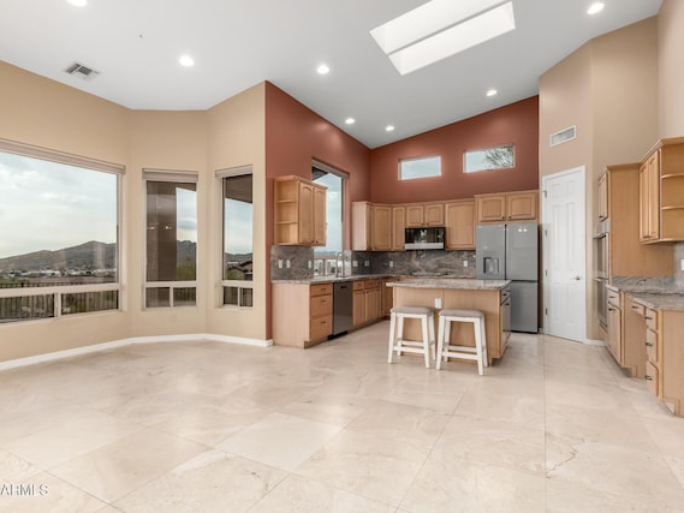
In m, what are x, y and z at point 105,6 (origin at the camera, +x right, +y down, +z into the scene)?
(-2.25, -2.38, 3.57)

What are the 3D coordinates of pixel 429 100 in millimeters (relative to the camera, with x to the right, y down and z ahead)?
(1550, -2752, 6504)

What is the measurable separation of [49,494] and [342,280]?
434cm

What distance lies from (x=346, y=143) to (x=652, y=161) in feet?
16.6

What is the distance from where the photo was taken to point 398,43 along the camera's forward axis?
4948 mm

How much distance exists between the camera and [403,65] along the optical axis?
547 cm

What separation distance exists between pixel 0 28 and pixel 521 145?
7.48 metres

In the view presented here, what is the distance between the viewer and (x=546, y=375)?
12.9ft

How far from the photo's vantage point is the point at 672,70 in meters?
4.29

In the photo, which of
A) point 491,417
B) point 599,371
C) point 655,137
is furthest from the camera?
point 655,137

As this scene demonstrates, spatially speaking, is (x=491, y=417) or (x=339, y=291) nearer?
(x=491, y=417)

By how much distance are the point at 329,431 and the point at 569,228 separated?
498 cm

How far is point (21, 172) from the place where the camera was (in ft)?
15.0

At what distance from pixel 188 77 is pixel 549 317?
645 cm

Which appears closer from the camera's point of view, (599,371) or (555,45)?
(599,371)

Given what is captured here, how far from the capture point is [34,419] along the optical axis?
293cm

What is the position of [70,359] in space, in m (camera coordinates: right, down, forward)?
(-3.40, 1.30, 4.71)

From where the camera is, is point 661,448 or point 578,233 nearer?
point 661,448

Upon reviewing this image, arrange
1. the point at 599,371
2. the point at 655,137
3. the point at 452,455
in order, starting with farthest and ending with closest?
1. the point at 655,137
2. the point at 599,371
3. the point at 452,455

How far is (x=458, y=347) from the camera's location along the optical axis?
14.0 feet

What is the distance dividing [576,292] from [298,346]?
13.8 feet

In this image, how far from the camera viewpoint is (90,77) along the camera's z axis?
470cm

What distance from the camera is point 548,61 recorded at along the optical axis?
569cm
